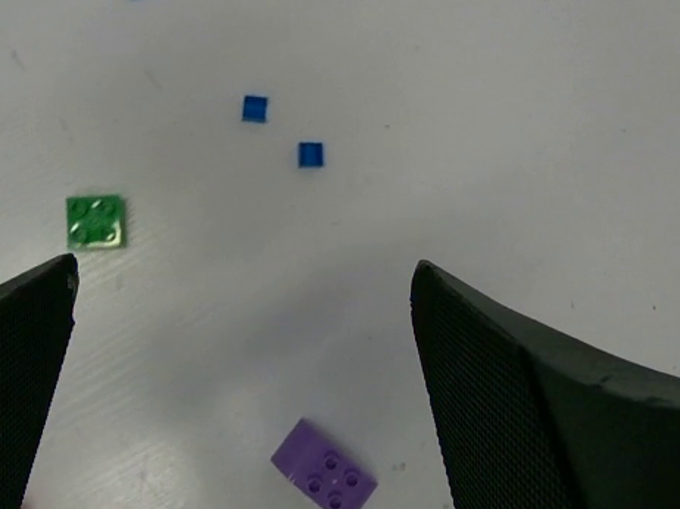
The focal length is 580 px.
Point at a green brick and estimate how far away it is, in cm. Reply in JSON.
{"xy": [94, 216], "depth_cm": 34.4}
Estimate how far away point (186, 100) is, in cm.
38.0
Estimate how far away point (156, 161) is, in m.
0.372
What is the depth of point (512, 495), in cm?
8.6
